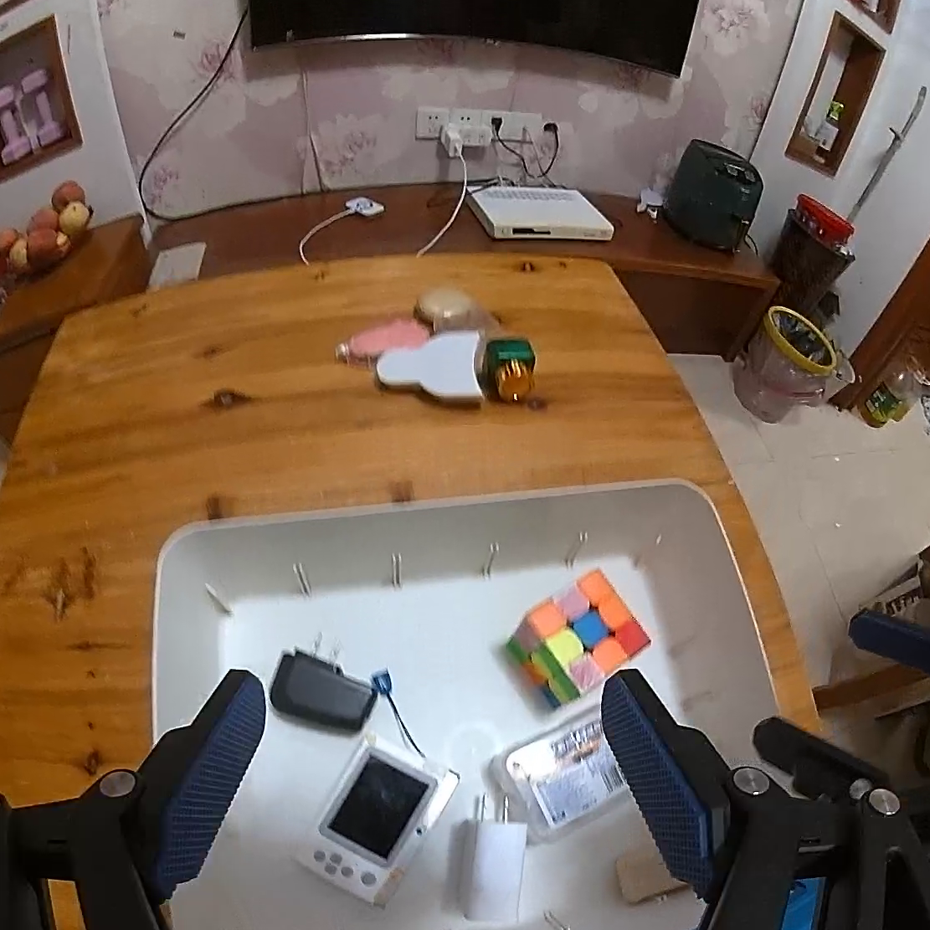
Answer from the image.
The way the black plug adapter @ (319, 693) must go, vertically in the frame, to land at the white charger @ (490, 869) is down.
Horizontal move in the image needed to bring the white bin @ (704, 526) to the white charger @ (490, 869): left.
The photo shows the tan block @ (641, 877), relative to the black plug adapter @ (319, 693), on the right.
